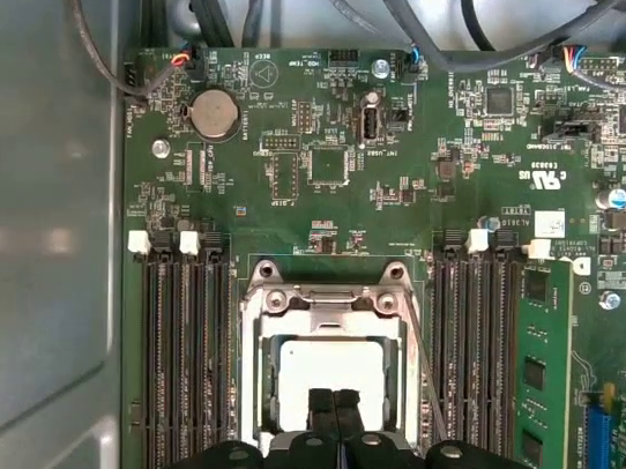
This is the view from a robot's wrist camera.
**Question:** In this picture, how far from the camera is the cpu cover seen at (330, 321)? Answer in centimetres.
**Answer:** Around 19.1 centimetres.

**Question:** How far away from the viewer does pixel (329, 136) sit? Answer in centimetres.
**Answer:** Around 19.8 centimetres.

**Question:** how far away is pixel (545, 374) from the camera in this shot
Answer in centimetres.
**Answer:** Around 17.4 centimetres.

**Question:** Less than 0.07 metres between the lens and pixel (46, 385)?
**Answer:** Nope.

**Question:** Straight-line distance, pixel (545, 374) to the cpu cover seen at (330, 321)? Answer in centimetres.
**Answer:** Around 8.4 centimetres.

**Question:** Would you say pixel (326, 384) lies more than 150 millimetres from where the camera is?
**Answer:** Yep.

